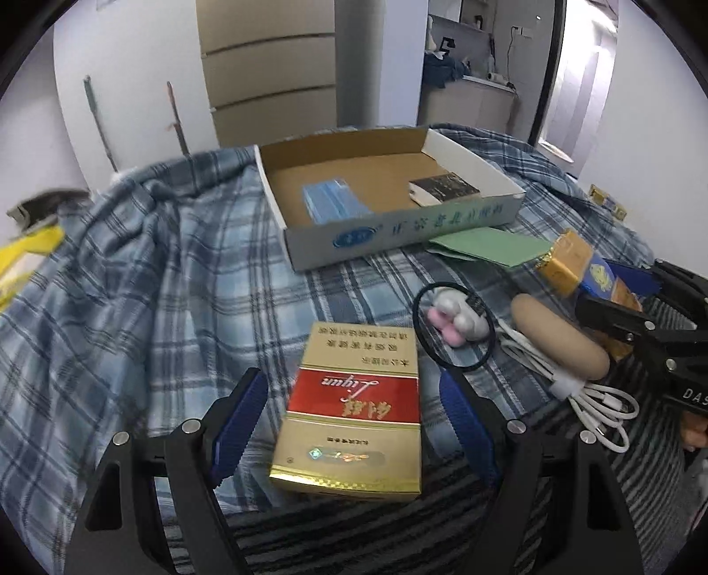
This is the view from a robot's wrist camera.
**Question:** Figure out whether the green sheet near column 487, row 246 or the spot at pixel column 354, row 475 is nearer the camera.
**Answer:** I'd say the spot at pixel column 354, row 475.

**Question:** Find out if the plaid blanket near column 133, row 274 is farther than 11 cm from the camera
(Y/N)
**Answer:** Y

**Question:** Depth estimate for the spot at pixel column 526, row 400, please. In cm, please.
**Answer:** The camera is 13.6 cm from the spot at pixel column 526, row 400.

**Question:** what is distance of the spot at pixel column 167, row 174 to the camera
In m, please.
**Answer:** Approximately 0.240 m.

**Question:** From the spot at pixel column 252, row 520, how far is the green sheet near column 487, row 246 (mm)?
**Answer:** roughly 211 mm

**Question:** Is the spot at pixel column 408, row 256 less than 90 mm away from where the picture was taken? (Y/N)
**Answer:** N

